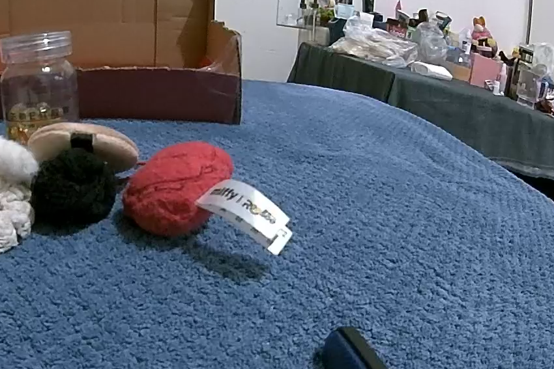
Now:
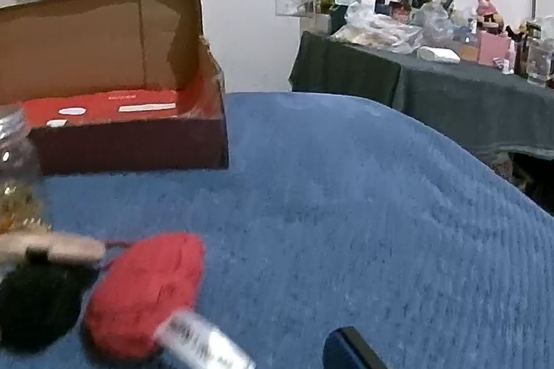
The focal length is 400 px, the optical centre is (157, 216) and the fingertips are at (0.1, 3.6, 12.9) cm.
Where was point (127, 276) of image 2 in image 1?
[167, 160]
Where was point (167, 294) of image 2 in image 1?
[209, 170]
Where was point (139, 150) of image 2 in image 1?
[159, 99]
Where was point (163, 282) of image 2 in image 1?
[204, 163]
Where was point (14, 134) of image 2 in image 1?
[58, 49]
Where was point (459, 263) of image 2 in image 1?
[455, 203]
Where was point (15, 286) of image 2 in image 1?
[58, 162]
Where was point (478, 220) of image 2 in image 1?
[469, 181]
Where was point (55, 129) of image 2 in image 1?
[83, 71]
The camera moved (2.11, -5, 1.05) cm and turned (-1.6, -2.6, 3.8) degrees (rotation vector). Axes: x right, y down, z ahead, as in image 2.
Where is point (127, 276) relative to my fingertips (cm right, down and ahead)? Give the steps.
Match in image 1: (167, 160)
Lens distortion: small
Without the rotation = (167, 160) rotated by (1.6, 2.6, -3.8) degrees = (181, 147)
Parallax in y = 147 - 276 = -129 px
Pixels from centre = 147 - 216 = -69 px
Depth = (focal length * move down - pixels from centre * move ahead) / parallax = (400 * (-5) - (-69) * 1.05) / (-129) = (-2000 - (-72.45)) / (-129) = -1927.55 / (-129) = 14.9 cm
Right of the camera = (x - centre x) * depth / focal length = (127 - 157) * 14.9 / 400 = -1.1 cm
Down from the camera = (y - centre y) * depth / focal length = (276 - 216) * 14.9 / 400 = 2.2 cm
From the fingertips = (right, down, depth) - fingertips = (-1.1, 2.2, 14.9) - (0.1, 3.6, 12.9) = (-1.2, -1.4, 2.0) cm
Between the fingers? no
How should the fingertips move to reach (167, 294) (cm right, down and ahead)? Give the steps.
Match in image 1: (209, 170)
Lens distortion: small
Without the rotation = (209, 170) rotated by (1.6, 2.6, -3.8) degrees = (224, 154)
Parallax in y = 154 - 294 = -140 px
Pixels from centre = 154 - 216 = -62 px
Depth = (focal length * move down - pixels from centre * move ahead) / parallax = (400 * (-5) - (-62) * 1.05) / (-140) = (-2000 - (-65.1)) / (-140) = -1934.9 / (-140) = 13.8 cm
Right of the camera = (x - centre x) * depth / focal length = (167 - 157) * 13.8 / 400 = 0.3 cm
Down from the camera = (y - centre y) * depth / focal length = (294 - 216) * 13.8 / 400 = 2.7 cm
From the fingertips = (right, down, depth) - fingertips = (0.3, 2.7, 13.8) - (0.1, 3.6, 12.9) = (0.2, -0.9, 0.9) cm
Between the fingers? maybe
